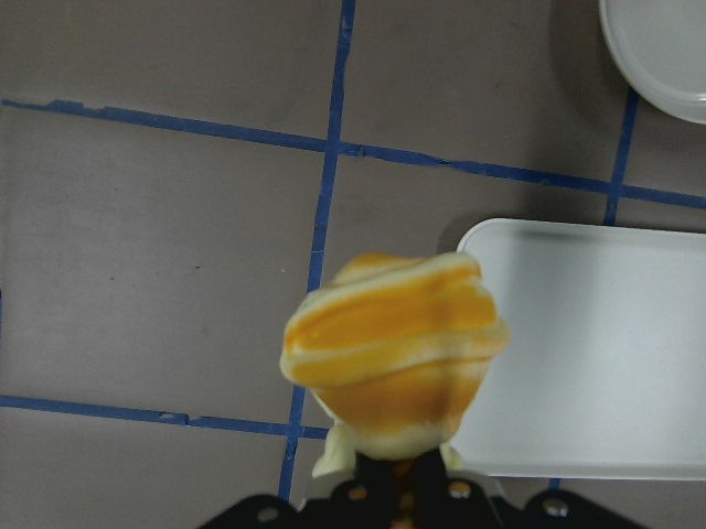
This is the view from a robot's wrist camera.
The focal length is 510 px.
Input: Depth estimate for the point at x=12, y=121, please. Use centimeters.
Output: About 38.3 centimeters
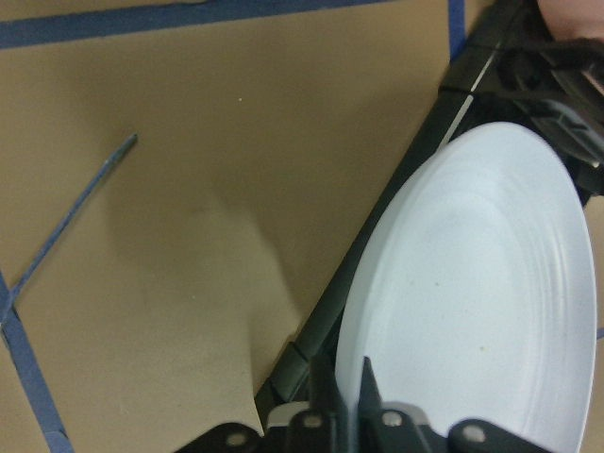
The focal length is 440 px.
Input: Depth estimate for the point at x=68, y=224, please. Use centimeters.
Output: About 19.1 centimeters
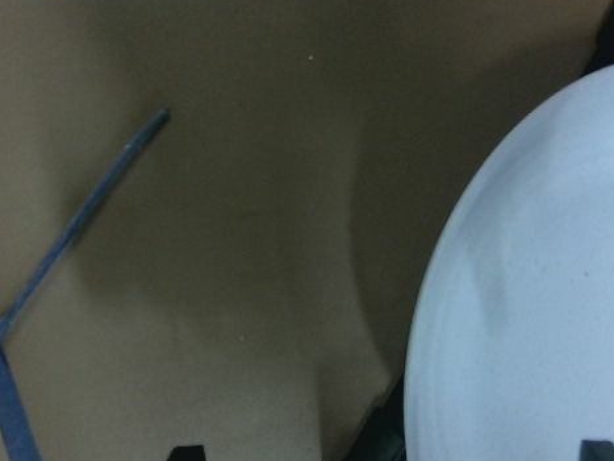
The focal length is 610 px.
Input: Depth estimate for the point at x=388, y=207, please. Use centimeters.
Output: About 21.3 centimeters
